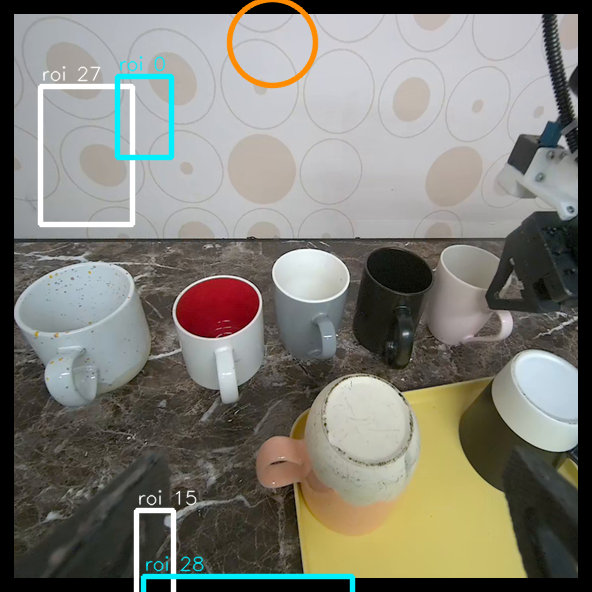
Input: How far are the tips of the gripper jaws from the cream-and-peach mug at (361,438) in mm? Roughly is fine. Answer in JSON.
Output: {"estimate_mm": 155}
